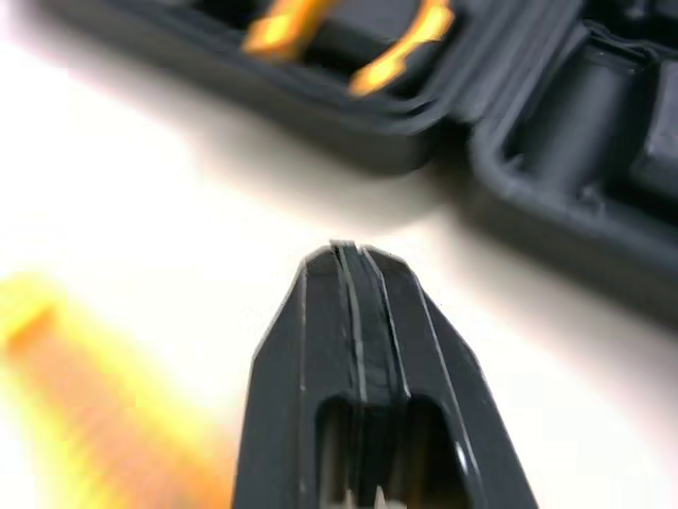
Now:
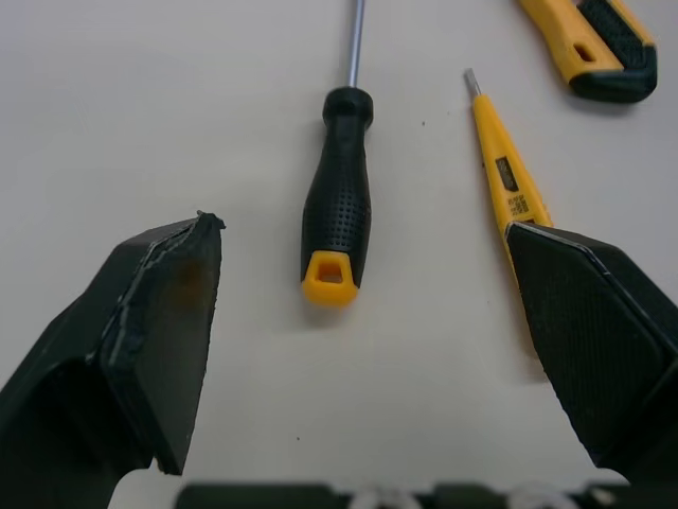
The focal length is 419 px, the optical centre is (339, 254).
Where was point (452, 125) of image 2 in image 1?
out of view
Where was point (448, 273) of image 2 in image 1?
out of view
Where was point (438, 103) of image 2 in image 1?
out of view
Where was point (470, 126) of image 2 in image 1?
out of view
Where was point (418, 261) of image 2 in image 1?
out of view
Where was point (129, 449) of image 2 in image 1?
on the gripper
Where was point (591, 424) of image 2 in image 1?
on the gripper
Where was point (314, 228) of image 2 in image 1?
out of view
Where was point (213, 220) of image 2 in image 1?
on the gripper
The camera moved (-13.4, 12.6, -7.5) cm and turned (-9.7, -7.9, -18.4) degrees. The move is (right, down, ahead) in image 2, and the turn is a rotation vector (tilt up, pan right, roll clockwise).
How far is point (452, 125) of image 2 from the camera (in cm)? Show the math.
In image 1: out of view, so can't triangulate
Depth by eye: about 18.5 cm
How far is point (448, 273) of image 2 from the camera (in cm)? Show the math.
In image 1: out of view, so can't triangulate
Depth by eye: about 16.1 cm
